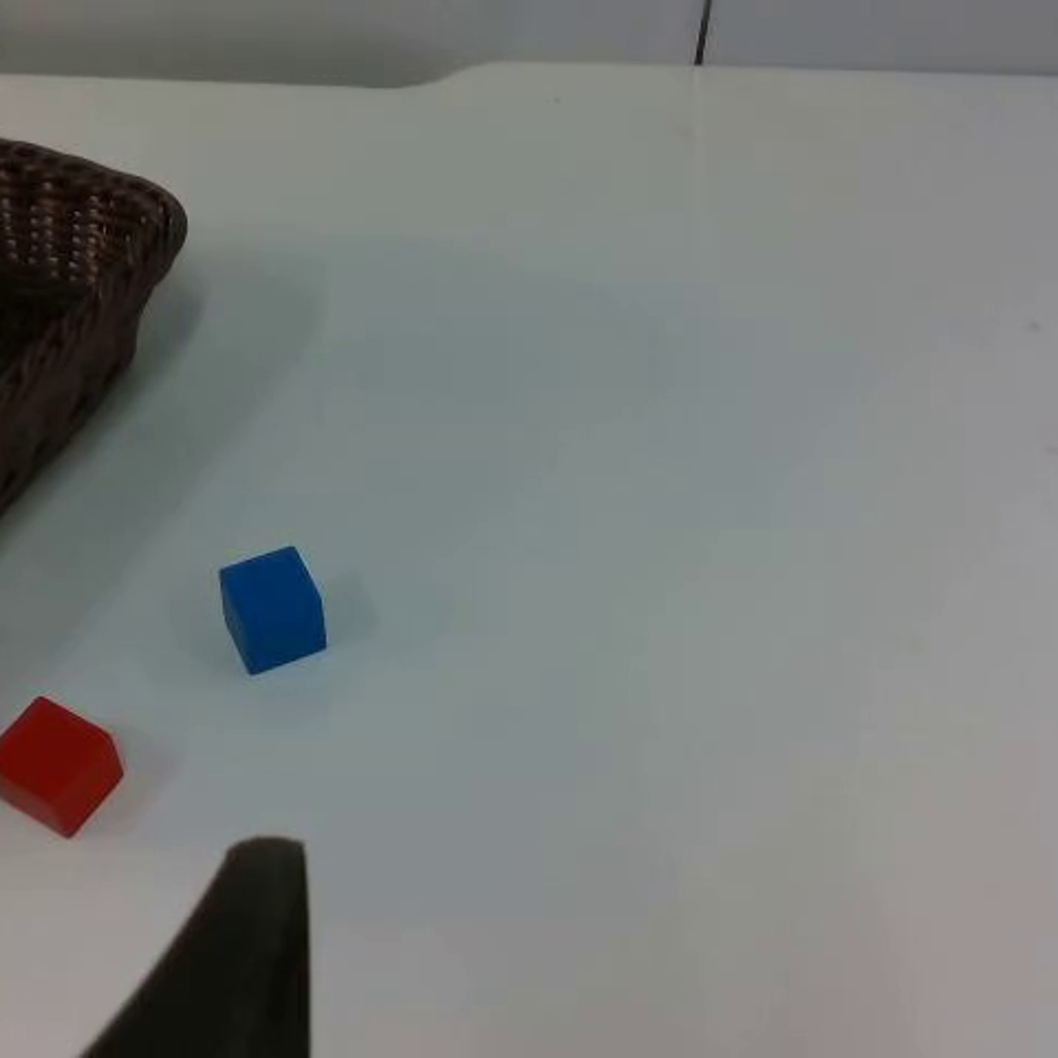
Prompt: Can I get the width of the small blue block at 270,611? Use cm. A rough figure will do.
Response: 4 cm

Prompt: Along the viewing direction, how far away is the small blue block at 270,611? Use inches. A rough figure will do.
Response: 18 in

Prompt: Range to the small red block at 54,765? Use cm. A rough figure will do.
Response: 42 cm

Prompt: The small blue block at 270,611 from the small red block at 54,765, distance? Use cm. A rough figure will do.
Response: 9 cm

